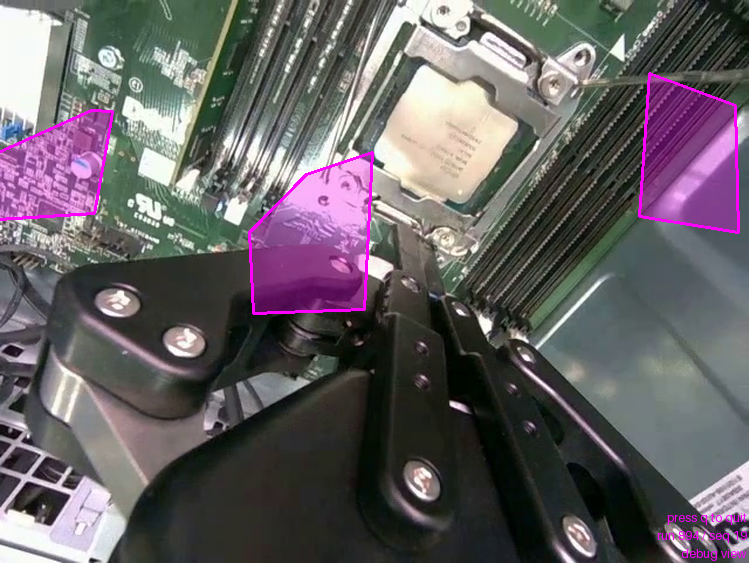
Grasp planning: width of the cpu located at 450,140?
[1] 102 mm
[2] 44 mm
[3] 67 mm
2
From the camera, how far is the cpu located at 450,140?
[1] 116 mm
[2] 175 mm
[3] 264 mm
2
